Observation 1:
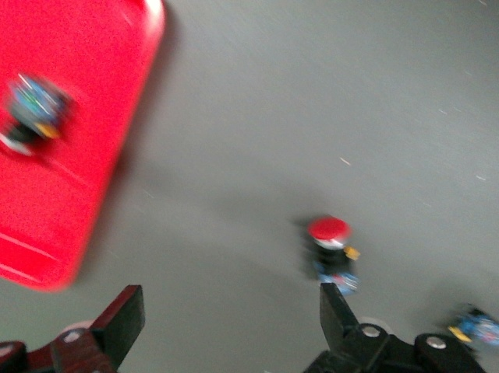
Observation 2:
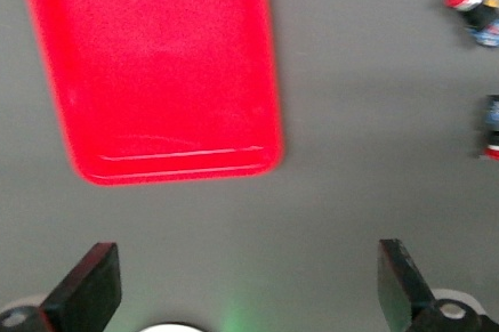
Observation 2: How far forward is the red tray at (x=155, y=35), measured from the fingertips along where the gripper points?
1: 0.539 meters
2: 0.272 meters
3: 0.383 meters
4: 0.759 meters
3
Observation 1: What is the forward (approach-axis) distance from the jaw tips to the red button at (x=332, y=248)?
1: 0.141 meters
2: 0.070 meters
1
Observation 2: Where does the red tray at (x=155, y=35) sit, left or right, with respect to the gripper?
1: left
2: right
1
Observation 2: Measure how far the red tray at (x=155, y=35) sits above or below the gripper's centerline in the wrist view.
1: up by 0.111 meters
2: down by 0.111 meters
1
